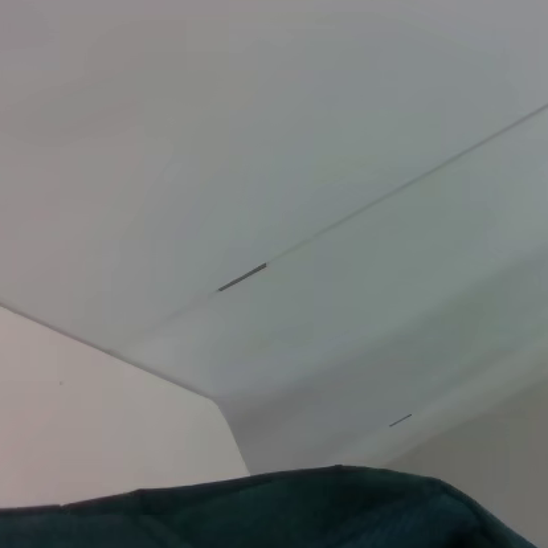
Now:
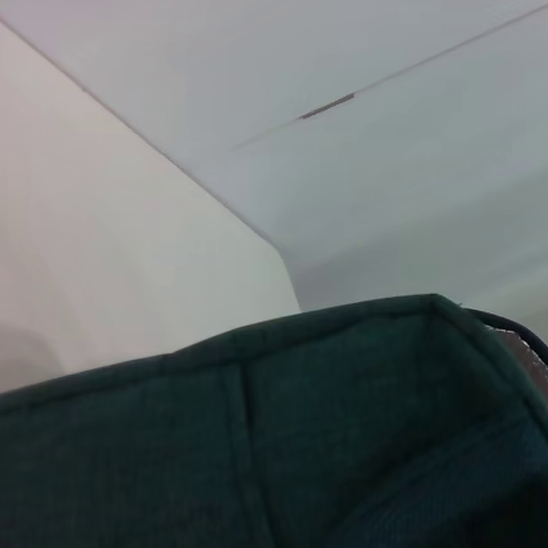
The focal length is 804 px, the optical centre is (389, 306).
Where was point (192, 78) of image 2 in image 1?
[105, 277]
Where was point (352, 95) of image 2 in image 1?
[265, 265]
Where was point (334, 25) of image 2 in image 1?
[235, 216]
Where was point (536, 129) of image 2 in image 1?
[447, 264]
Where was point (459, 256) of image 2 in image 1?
[397, 376]
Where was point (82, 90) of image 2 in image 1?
out of view
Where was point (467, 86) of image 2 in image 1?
[373, 242]
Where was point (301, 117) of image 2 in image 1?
[217, 290]
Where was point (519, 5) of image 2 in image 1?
[407, 175]
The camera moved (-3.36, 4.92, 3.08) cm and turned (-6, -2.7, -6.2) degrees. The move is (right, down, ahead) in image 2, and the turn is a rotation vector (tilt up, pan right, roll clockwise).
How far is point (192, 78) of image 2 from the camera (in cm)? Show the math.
Same point in image 1: (105, 277)
Lens distortion: small
Corrected for the turn = (105, 277) rotated by (6, 2.7, 6.2) degrees = (153, 165)
Shift in y = 165 - 78 = 87 px
Pixels from centre = 165 - 306 = -141 px
Depth = (focal length × move down - pixels from centre × move ahead) / shift = (804 × 4.92 - (-141) × 3.08) / 87 = (3955.68 - (-434.28)) / 87 = 4389.96 / 87 = 50.5 cm
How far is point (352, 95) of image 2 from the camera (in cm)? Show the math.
Same point in image 1: (265, 265)
Lens distortion: small
Corrected for the turn = (265, 265) rotated by (6, 2.7, 6.2) degrees = (312, 169)
Shift in y = 169 - 95 = 74 px
Pixels from centre = 169 - 306 = -137 px
Depth = (focal length × move down - pixels from centre × move ahead) / shift = (804 × 4.92 - (-137) × 3.08) / 74 = (3955.68 - (-421.96)) / 74 = 4377.64 / 74 = 59.2 cm
